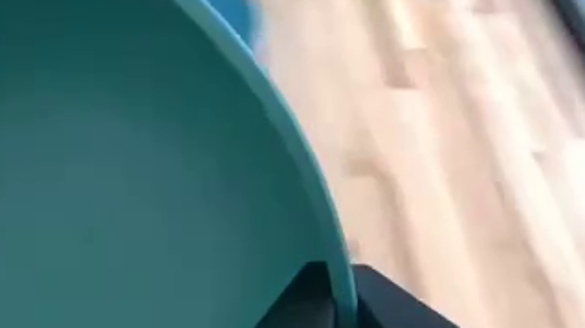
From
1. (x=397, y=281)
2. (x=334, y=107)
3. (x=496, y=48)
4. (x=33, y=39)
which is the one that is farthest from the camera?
(x=496, y=48)

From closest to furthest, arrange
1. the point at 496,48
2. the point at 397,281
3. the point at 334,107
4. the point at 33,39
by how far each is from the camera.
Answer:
the point at 33,39 < the point at 397,281 < the point at 334,107 < the point at 496,48

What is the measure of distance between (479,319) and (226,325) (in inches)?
14.02

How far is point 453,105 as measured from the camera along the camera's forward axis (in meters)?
0.56

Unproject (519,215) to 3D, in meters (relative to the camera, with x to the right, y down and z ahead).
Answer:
(0.189, 0.043, 0.493)

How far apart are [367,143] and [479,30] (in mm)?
202

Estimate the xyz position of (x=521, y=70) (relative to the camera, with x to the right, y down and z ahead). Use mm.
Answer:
(227, -92, 593)

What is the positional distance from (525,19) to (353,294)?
62.3 cm

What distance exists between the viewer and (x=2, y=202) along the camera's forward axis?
5.15 inches

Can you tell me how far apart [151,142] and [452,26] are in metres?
0.56

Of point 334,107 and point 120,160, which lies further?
point 334,107

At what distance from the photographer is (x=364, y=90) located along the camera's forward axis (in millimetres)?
565

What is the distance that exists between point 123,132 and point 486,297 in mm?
388

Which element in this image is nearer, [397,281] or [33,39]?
[33,39]

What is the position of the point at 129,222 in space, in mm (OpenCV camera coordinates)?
(-35, 13, 129)

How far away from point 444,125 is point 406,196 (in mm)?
91

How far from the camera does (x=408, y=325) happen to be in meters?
0.08

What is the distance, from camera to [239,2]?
525mm

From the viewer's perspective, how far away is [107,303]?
133mm

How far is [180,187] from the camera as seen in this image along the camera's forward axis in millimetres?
124

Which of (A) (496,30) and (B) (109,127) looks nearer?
(B) (109,127)

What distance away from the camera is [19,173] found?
0.422 feet

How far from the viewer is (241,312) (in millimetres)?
124
